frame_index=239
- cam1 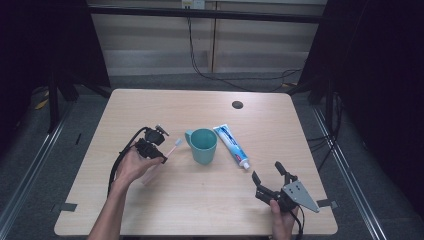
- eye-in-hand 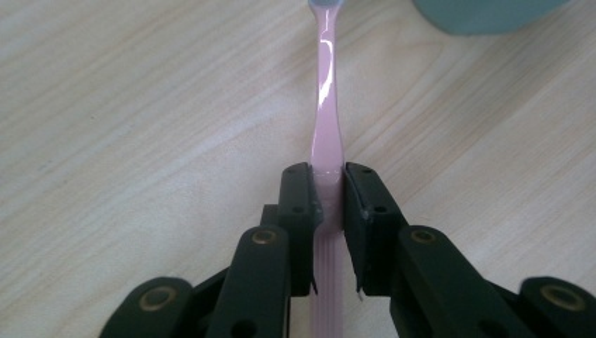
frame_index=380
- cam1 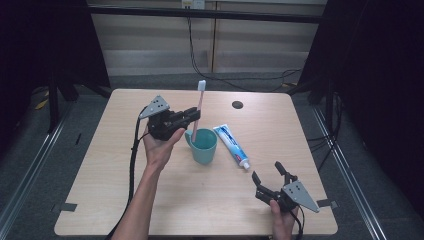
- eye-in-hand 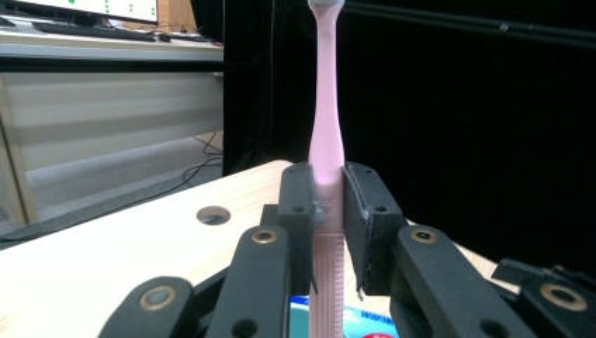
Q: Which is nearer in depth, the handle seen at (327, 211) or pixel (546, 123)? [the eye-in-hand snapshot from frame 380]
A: In the comparison between the handle seen at (327, 211) and pixel (546, 123), the closer to the camera is the handle seen at (327, 211).
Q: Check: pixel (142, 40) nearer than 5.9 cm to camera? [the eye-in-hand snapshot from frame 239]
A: nope
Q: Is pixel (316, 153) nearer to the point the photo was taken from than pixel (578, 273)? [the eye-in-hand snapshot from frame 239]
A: yep
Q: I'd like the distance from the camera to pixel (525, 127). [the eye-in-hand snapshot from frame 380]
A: As far as I can tell, pixel (525, 127) is 75.6 cm from the camera.
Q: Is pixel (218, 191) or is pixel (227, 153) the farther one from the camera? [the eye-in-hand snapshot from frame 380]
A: Ranking pixel (218, 191) and pixel (227, 153) by depth, the farther comes out as pixel (227, 153).
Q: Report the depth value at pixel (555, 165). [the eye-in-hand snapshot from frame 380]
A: From where the picture was taken, pixel (555, 165) is about 73.1 cm away.
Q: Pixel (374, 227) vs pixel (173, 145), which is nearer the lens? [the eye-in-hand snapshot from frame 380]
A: Comparing how far pixel (374, 227) and pixel (173, 145) are from the camera, the nearer is pixel (374, 227).
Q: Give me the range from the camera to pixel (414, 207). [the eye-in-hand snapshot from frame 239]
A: The depth at pixel (414, 207) is 14.1 cm.
